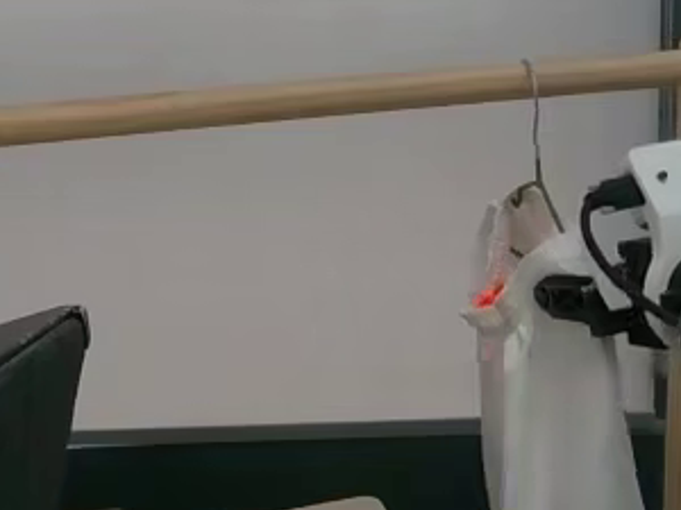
Identify the one closer to the camera: the wooden rail at <164, 107> or the spot at pixel <35, 377>. Answer in JSON. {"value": "spot at pixel <35, 377>"}
Find the depth of the spot at pixel <595, 352>. Give it in inches. Answer in JSON. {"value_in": 23.2}
Work out how far the spot at pixel <545, 255> is from the camera's viewpoint. Give it in inches. Answer in JSON. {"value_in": 22.8}
distance camera the spot at pixel <561, 368>
Give it in inches. Answer in JSON. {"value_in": 23.2}
Distance of the spot at pixel <498, 388> from the lens? Give it in inches. Answer in JSON. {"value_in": 23.7}
Less than 50 inches from the camera: is that where the spot at pixel <604, 465> is? Answer in JSON. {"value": true}
